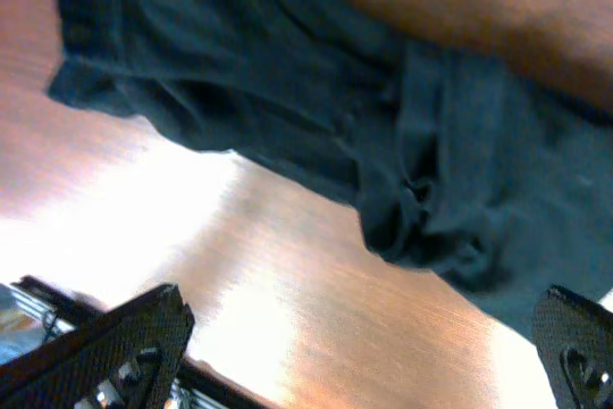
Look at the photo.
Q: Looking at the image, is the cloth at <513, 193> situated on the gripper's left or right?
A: Relative to my fingers, the cloth at <513, 193> is on my right.
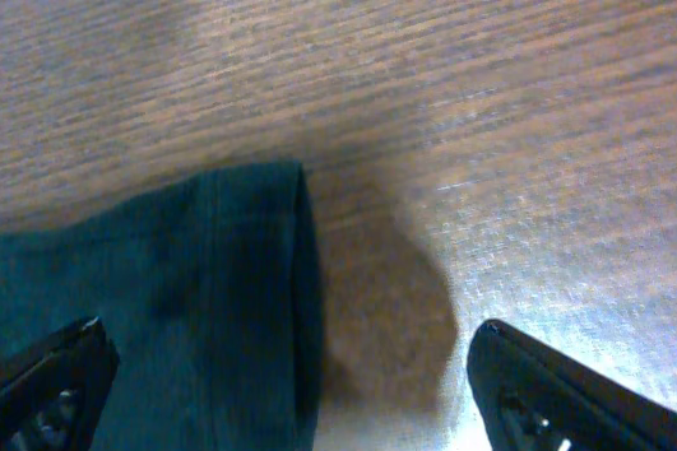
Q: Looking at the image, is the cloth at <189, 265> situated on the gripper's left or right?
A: Relative to my fingers, the cloth at <189, 265> is on my left.
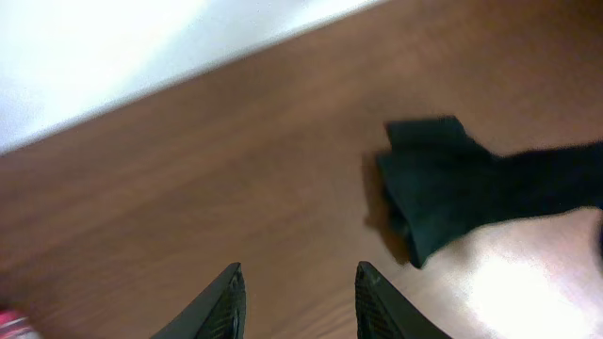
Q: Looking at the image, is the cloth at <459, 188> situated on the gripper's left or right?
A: Relative to my fingers, the cloth at <459, 188> is on my right.
